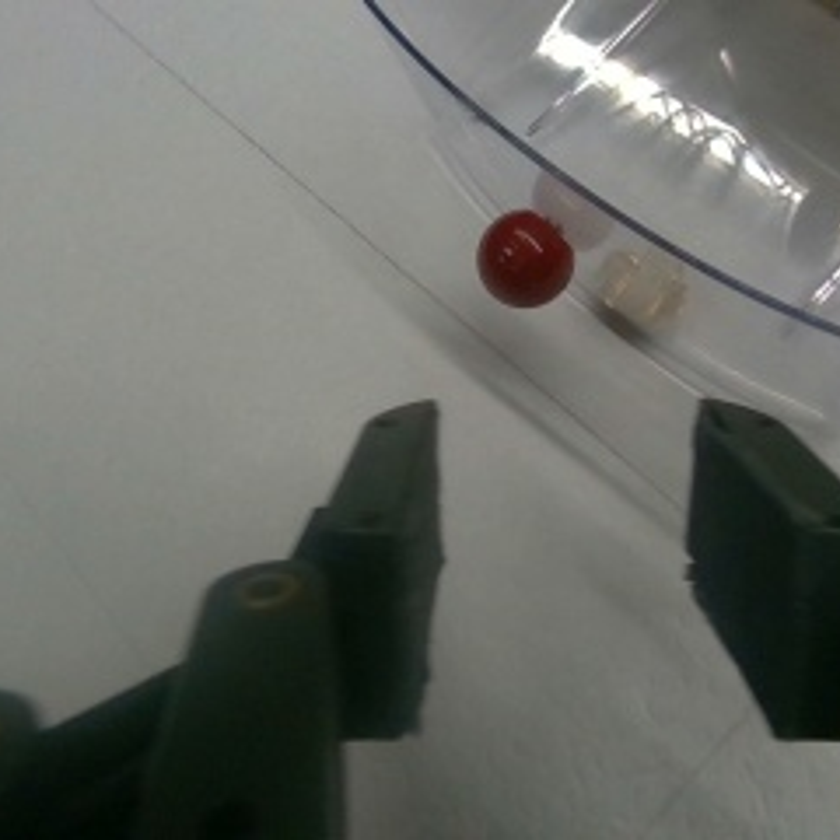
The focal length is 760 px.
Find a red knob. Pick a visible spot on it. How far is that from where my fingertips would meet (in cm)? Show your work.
Where the fingertips would meet: pixel (559, 463), depth ≈ 11.2 cm
Red knob: pixel (523, 257), depth ≈ 13.1 cm
Forward = object depth − fingertip depth = 13.1 − 11.2 = 1.9 cm
Right of the fingertips ≈ -0.5 cm
Down from the fingertips ≈ -3.4 cm
Distance = √(forward² + right² + down²) = √(1.9² + (-0.5)² + (-3.4)²) = 3.9 cm
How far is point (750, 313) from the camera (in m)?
0.160
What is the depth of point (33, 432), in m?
0.165
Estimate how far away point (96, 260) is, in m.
0.180
